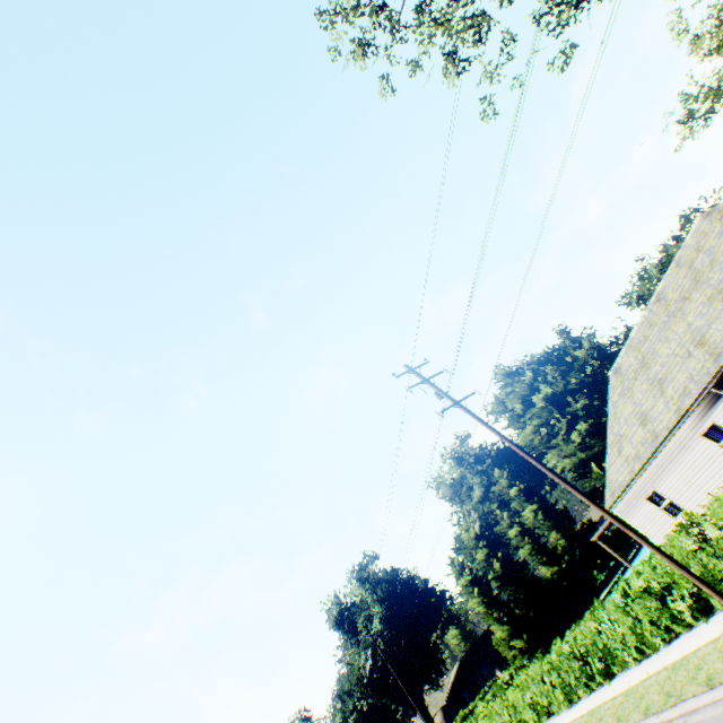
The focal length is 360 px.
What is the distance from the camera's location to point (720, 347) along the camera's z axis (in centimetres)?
1531

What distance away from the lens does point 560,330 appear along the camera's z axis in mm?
79625

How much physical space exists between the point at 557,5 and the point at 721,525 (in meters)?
15.6

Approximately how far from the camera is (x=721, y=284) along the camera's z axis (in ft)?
52.1

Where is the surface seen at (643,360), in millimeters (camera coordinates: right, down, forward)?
(15923, -32, 20422)

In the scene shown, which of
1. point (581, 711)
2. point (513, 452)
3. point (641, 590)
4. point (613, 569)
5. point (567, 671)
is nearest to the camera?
point (641, 590)

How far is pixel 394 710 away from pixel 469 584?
71.3ft

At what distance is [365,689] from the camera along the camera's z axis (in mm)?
45344

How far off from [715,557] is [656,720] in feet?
13.9

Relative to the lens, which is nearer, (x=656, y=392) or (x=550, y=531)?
(x=656, y=392)

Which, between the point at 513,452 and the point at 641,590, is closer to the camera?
the point at 641,590

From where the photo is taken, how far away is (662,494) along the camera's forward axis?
1883 centimetres

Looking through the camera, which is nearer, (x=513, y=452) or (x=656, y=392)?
(x=656, y=392)

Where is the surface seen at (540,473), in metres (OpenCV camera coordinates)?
(33.71, 21.16, 68.06)

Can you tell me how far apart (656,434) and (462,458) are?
42697 mm

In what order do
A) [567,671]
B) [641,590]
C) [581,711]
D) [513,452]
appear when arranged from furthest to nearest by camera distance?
1. [513,452]
2. [567,671]
3. [581,711]
4. [641,590]

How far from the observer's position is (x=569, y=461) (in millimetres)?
47250

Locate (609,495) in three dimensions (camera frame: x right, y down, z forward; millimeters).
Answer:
(14640, 7904, 21344)

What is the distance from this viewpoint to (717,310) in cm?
1579

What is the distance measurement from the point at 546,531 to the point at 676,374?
127 ft

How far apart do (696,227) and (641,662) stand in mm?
19299

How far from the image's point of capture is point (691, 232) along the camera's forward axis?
18.3m

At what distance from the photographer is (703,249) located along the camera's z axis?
1734 cm
